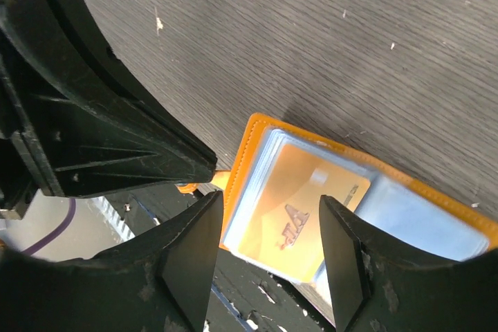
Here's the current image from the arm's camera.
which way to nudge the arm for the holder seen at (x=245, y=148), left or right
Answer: The holder seen at (x=245, y=148)? left.
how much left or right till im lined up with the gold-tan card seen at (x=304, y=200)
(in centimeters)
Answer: Just about 2.1 cm right.
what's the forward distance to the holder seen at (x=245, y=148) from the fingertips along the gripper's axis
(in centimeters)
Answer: 3.9 cm more.
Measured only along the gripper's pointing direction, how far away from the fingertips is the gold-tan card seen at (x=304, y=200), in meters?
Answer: 0.016 m in the pointing direction.
